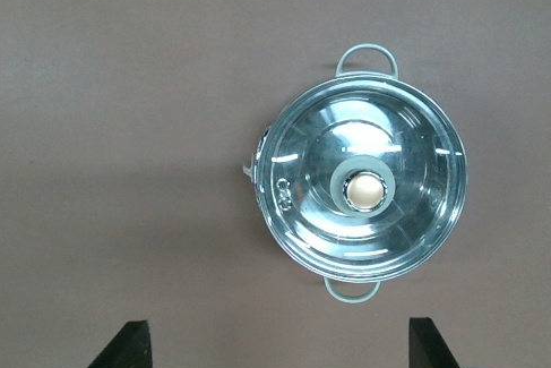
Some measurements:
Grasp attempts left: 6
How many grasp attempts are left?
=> 6 attempts
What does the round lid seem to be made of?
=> Clear glass
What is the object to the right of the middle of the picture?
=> It is a cooking pot.
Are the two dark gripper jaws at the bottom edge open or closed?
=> Open
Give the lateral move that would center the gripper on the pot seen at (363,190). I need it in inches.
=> 2.7 right
